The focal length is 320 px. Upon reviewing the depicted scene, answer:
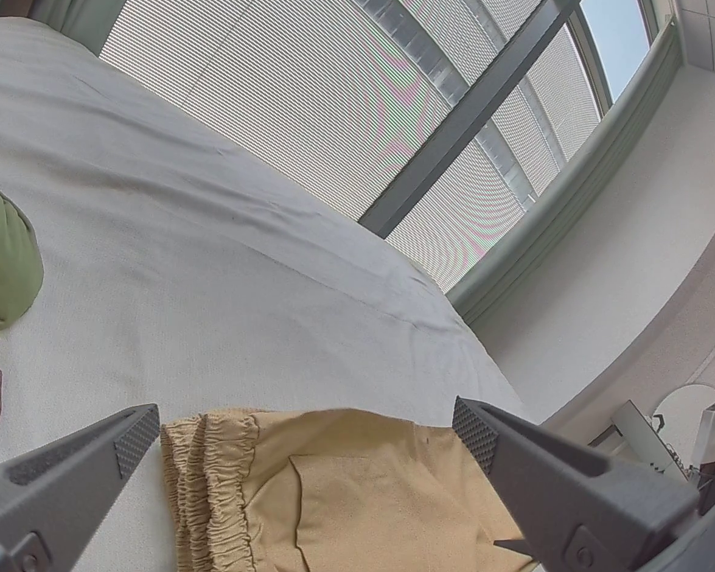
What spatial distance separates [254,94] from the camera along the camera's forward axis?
0.98 metres

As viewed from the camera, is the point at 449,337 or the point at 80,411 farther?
the point at 449,337

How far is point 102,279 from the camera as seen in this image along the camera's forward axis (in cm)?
23.2

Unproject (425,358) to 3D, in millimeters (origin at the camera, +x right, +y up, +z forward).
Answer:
(151, -159, 698)

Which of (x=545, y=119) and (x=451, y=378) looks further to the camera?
(x=545, y=119)

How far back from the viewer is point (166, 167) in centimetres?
45.6

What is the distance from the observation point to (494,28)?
3.755 ft

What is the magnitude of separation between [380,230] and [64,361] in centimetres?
139.7

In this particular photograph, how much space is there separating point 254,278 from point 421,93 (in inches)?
48.64

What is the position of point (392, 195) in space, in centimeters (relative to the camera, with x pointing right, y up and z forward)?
(17.2, 42.8, 147.6)

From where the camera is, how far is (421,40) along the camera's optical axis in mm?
1075

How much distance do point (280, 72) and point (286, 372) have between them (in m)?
1.08

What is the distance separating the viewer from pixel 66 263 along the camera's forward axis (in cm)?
20.7

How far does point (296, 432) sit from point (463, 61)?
157.7 cm

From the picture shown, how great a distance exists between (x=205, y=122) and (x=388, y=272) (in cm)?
85.4

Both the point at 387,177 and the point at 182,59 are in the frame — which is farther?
the point at 387,177

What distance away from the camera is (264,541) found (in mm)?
161

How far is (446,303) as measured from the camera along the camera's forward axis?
4.774ft

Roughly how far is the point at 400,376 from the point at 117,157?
1.897ft

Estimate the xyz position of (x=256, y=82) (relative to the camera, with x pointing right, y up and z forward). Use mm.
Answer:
(-343, 731, 953)

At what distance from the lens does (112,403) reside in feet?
0.58

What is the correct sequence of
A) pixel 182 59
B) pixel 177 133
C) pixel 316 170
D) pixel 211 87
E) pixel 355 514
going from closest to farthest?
pixel 355 514 < pixel 177 133 < pixel 182 59 < pixel 211 87 < pixel 316 170

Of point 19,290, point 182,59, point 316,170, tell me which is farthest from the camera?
point 316,170
